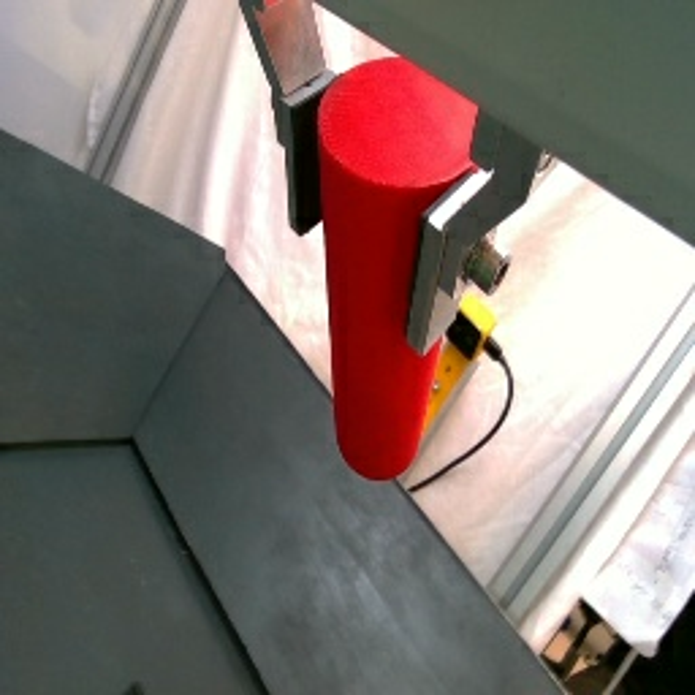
> Say the depth of the spot at x=267, y=582. Give it in centimetres. Number only.
41
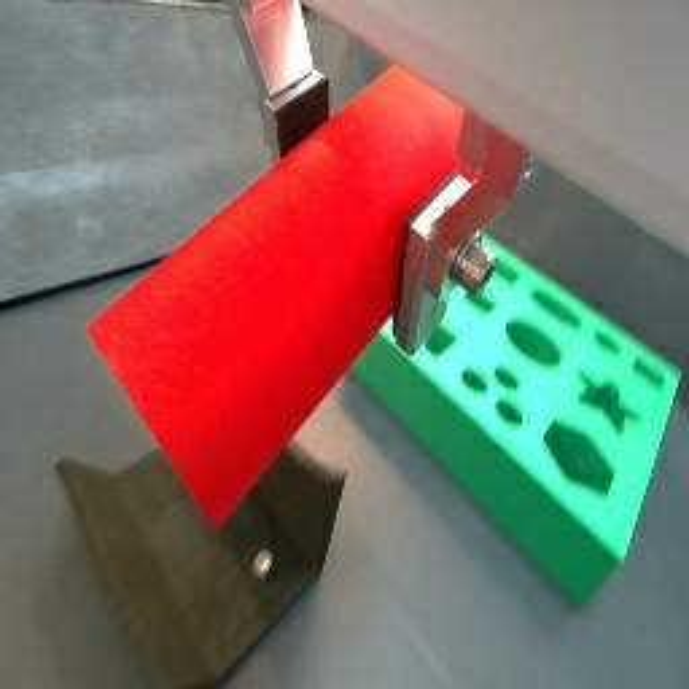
> Say the depth of the peg located at x=257, y=324. Give it in centimetres. Number only.
11
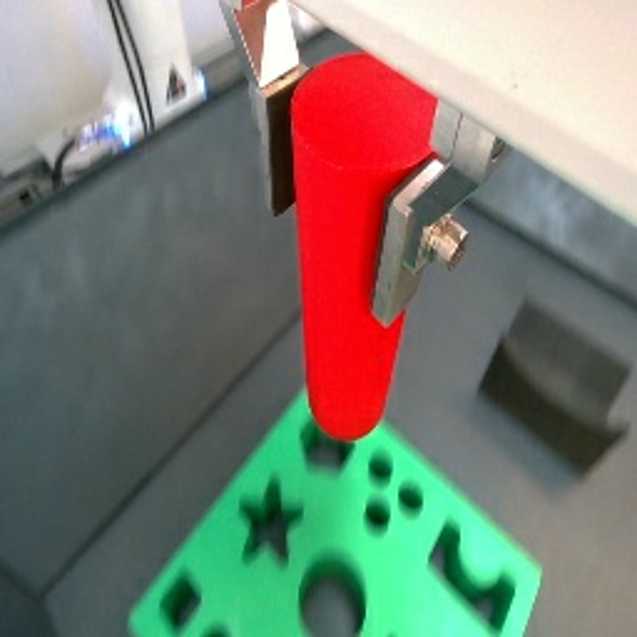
> Say the depth of the green board located at x=222, y=588. Give it in centimetres. Number only.
30
